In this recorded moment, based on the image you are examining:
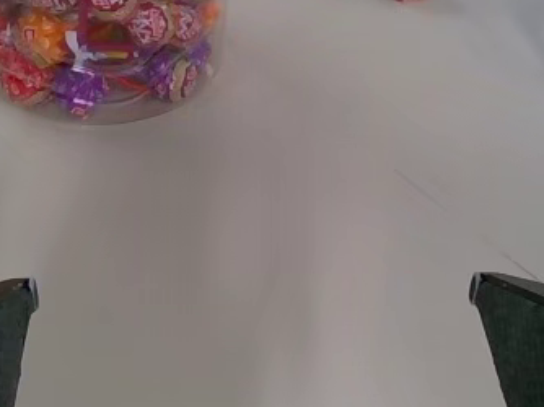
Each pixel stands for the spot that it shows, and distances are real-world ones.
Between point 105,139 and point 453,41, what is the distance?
0.754ft

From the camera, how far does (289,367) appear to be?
0.754 feet

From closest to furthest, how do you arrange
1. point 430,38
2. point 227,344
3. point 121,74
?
1. point 227,344
2. point 121,74
3. point 430,38

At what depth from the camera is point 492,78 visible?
15.34 inches

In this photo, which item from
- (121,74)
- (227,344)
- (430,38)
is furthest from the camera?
(430,38)

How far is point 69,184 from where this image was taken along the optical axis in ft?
0.937

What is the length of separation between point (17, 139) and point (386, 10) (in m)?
0.251

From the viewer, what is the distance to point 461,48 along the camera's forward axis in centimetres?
40.9

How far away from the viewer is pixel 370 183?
31.0 centimetres

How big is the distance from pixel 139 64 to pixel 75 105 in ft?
0.120

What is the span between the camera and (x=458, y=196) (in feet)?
1.021

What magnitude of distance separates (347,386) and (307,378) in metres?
0.015

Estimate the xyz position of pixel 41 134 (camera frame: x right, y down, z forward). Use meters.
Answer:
(-0.112, -0.033, 0.306)

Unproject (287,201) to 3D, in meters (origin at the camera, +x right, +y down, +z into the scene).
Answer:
(0.006, -0.001, 0.294)

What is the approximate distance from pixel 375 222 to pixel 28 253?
149mm

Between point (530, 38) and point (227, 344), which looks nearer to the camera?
point (227, 344)

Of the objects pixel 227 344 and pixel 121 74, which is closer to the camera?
pixel 227 344

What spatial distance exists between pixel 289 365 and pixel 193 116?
0.151 metres

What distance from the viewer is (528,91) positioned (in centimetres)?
38.5

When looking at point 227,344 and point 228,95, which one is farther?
point 228,95

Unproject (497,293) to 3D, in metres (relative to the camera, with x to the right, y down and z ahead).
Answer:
(0.033, 0.014, 0.098)

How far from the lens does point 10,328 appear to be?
8.7cm

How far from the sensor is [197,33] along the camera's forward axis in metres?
0.304
